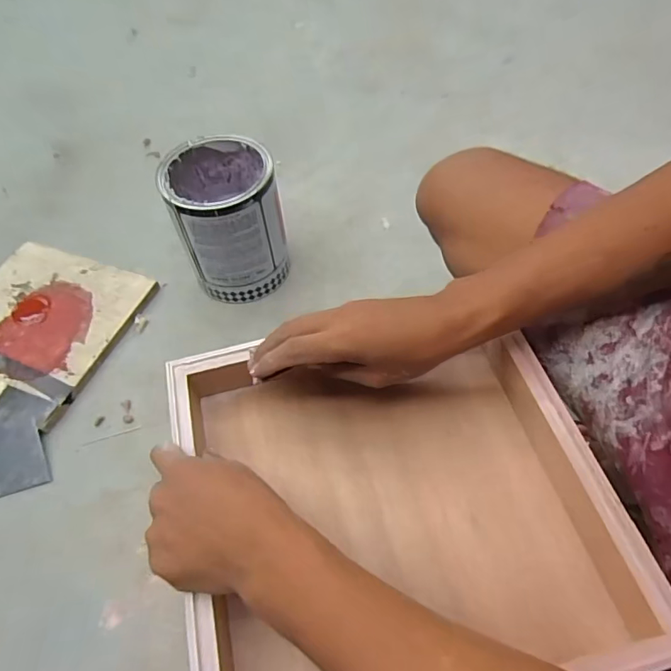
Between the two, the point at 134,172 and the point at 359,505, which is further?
the point at 134,172

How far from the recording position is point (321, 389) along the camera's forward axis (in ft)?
1.565

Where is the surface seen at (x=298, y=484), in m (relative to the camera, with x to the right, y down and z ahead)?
(-0.032, 0.128, 0.432)

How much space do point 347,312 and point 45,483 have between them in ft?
1.710

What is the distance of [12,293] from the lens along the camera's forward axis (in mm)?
840

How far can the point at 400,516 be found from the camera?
0.418 meters

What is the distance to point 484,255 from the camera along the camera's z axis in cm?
50.4

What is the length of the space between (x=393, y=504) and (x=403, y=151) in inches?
31.64

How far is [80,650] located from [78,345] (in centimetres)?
41.5

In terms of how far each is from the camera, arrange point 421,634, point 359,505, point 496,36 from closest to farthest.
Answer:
point 421,634, point 359,505, point 496,36

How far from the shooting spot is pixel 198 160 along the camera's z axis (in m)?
0.781

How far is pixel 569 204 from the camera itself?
452mm

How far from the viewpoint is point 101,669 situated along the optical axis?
542 mm

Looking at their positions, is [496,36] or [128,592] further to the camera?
[496,36]

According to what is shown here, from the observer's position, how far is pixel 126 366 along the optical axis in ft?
2.495

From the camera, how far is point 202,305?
83.6 cm

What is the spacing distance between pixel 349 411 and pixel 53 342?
0.549 m

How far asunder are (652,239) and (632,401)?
144 millimetres

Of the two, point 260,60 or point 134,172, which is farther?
point 260,60

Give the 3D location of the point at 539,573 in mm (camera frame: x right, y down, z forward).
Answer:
(157, 183, 387)

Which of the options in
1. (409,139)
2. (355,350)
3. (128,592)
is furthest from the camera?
(409,139)

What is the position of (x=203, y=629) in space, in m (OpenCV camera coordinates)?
(-0.087, 0.195, 0.333)

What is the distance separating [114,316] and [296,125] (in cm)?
59.8
